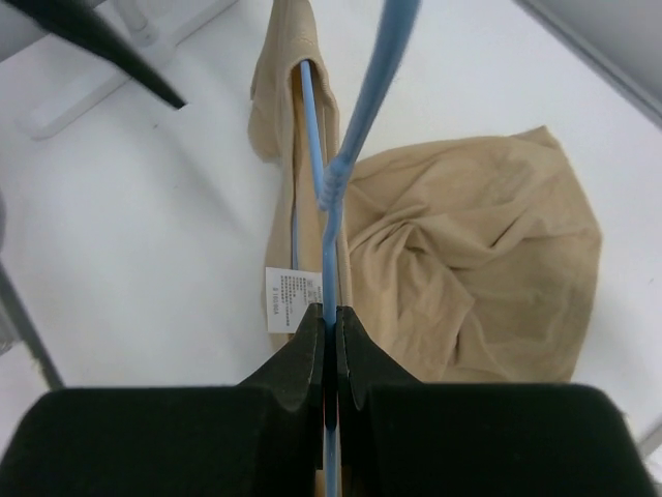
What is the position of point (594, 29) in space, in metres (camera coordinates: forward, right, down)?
(0.498, 0.317, -0.277)

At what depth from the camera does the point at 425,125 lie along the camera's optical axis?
481mm

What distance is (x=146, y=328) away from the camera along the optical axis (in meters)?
0.430

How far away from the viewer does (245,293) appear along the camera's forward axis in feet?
1.430

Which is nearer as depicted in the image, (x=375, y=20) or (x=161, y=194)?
(x=161, y=194)

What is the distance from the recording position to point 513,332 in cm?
41.3

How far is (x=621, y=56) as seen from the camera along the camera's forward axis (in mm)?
490

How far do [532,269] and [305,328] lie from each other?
0.380 meters

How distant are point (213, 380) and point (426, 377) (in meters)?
0.215

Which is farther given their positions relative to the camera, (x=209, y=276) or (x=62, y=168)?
(x=62, y=168)

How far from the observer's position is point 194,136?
1.604 feet

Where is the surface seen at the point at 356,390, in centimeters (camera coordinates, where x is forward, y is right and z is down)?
(7.2, 0.3, 2.4)

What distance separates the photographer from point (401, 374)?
0.268 ft

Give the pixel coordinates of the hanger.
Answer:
(362, 104)

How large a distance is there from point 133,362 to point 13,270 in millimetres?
182

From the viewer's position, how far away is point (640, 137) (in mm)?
463

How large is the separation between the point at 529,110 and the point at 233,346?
1.418 feet

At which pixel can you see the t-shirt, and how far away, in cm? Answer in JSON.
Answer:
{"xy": [476, 238], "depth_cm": 43.2}
